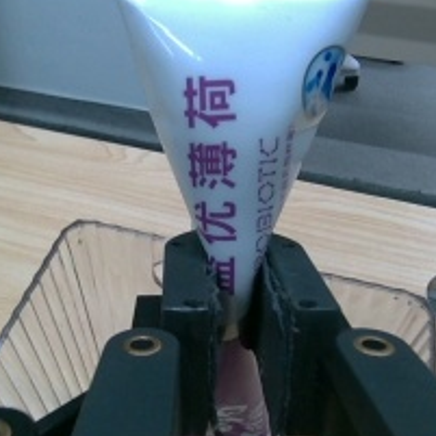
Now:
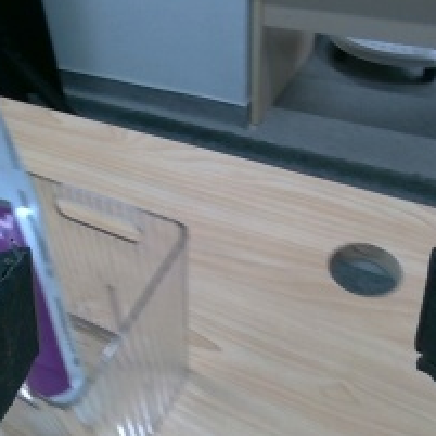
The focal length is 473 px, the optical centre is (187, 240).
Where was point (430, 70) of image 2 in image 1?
[352, 79]
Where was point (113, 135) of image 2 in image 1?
[109, 154]
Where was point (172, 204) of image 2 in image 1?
hidden
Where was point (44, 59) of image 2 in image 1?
out of view
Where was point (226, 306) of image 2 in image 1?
hidden
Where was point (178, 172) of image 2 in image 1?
hidden
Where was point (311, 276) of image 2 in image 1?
hidden
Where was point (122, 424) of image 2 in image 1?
out of view
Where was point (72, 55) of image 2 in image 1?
out of view
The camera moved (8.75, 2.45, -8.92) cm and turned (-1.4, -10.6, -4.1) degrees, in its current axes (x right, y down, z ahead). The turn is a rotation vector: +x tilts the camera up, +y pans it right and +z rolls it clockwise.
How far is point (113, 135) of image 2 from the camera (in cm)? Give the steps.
In image 1: (109, 154)
Lens distortion: small
Corrected for the turn = (109, 154) rotated by (1.4, 10.6, 4.1) degrees = (204, 141)
Disparity in x = 204 − 113 = 91 px
Pixels from centre = 204 − 187 = 17 px
Depth = (focal length × move right − pixels from centre × move ahead) / disparity = (473 × 8.75 − 17 × (-8.92)) / 91 = (4138.75 − (-151.64)) / 91 = 4290.39 / 91 = 47.1 cm
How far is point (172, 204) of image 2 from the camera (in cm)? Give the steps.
In image 1: hidden, so can't triangulate
Estimated depth ≈ 39.2 cm
